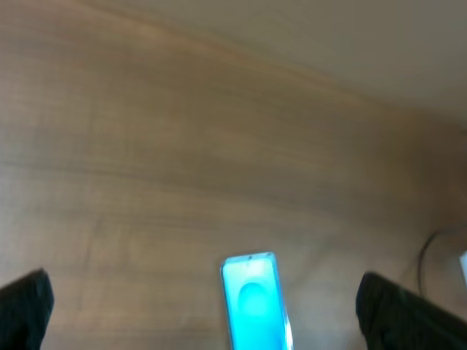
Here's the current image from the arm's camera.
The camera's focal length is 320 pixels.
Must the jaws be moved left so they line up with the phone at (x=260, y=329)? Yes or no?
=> no
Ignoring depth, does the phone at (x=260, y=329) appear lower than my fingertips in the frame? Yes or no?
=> Yes.
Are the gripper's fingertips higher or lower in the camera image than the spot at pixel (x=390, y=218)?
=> In the camera image, the gripper's fingertips appear lower than the spot at pixel (x=390, y=218).
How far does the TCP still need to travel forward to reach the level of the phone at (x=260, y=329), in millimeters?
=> Still 164 mm.
